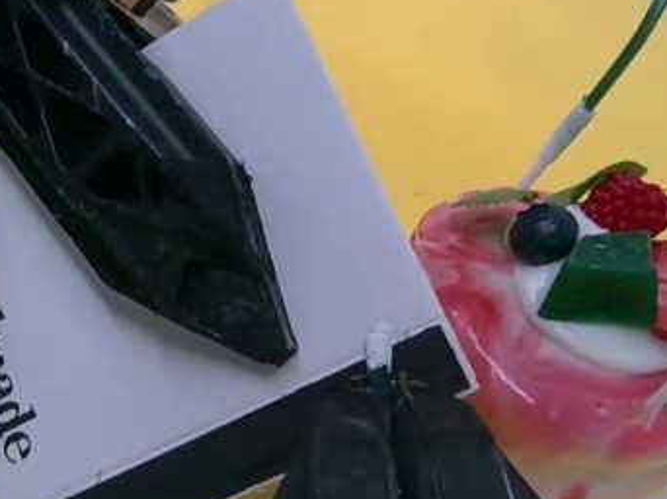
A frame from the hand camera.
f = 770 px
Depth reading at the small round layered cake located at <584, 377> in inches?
Close to 6.6 inches.

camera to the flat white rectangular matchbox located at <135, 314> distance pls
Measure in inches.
Depth: 4.9 inches.

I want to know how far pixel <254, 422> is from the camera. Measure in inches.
I'd estimate 4.5 inches.

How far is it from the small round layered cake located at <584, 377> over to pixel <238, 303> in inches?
approx 3.5 inches

